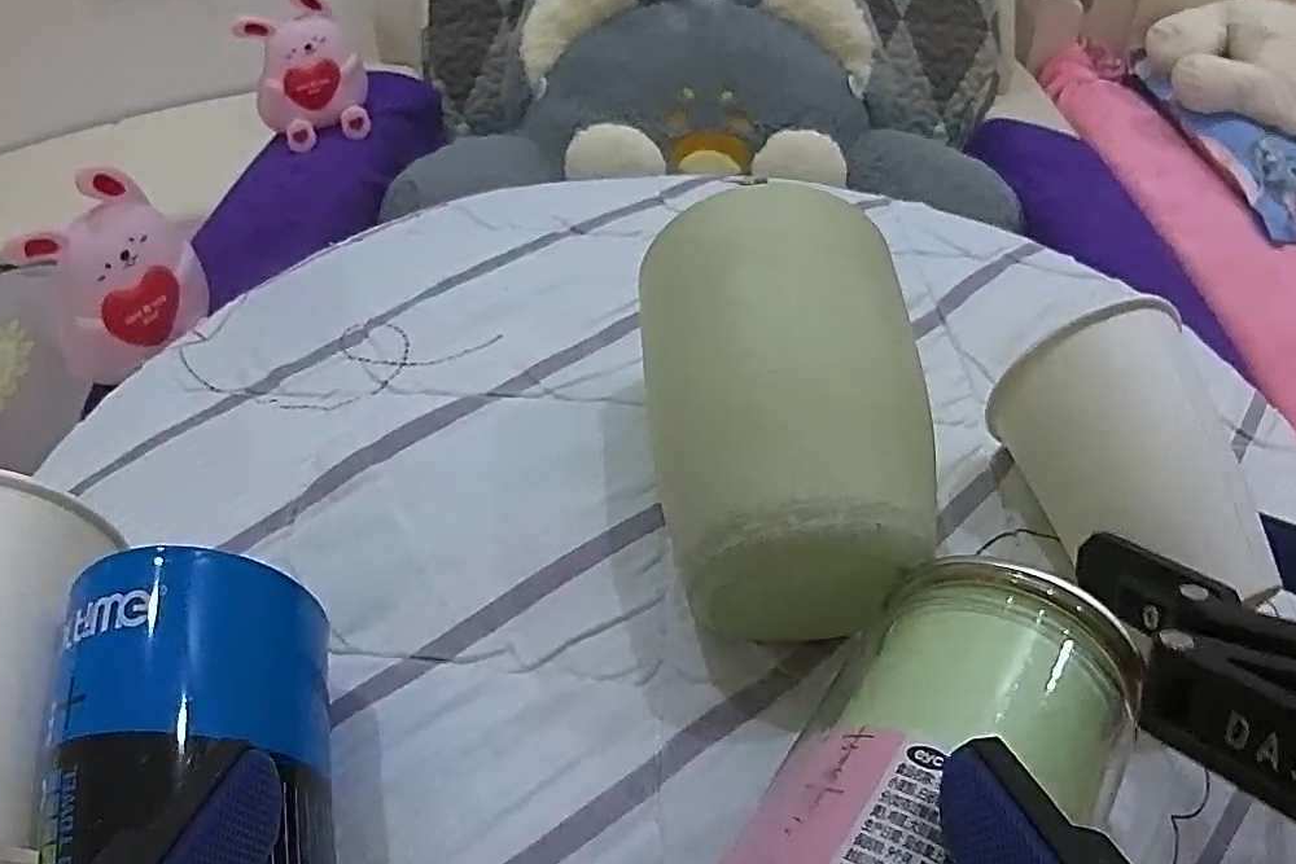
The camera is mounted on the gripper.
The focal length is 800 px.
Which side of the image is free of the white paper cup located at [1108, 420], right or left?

Left.

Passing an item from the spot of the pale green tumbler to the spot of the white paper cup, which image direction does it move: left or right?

Right.

